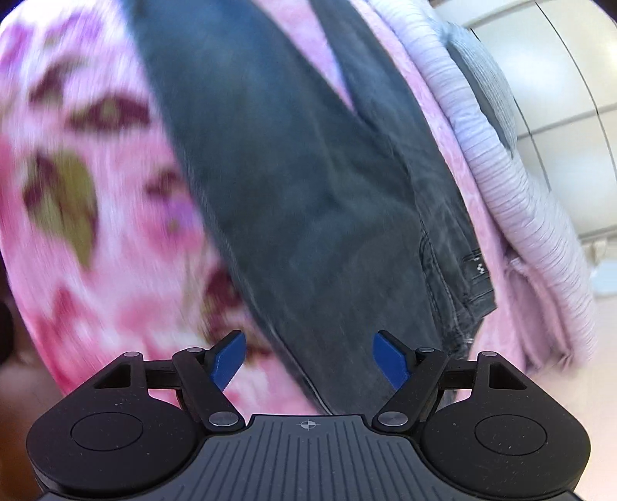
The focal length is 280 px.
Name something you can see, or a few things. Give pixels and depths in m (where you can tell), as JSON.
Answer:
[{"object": "waistband label", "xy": [476, 270]}, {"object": "tiled wall", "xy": [571, 77]}, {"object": "grey pillow", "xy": [486, 89], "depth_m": 0.561}]

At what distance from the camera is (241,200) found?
0.20m

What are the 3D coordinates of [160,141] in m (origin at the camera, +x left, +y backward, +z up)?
(0.100, -0.174, 0.094)

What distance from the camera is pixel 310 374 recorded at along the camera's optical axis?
0.701 ft

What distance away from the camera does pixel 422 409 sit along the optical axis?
2.43 inches

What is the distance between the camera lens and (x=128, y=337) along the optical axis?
152mm

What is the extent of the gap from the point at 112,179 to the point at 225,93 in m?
0.12

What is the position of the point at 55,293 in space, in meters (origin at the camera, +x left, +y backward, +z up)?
(0.149, -0.127, -0.014)

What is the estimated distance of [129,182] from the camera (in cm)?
16.2

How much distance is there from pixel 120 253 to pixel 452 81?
841 millimetres

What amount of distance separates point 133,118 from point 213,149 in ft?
0.23

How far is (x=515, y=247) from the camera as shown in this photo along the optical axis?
66.6 cm

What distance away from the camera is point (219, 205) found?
0.639 ft

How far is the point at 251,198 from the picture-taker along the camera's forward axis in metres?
0.21

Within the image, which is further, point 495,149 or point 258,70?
point 495,149

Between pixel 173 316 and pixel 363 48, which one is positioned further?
pixel 363 48

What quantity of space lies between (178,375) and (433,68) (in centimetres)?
86.9

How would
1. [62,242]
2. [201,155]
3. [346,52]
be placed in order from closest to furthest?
1. [62,242]
2. [201,155]
3. [346,52]
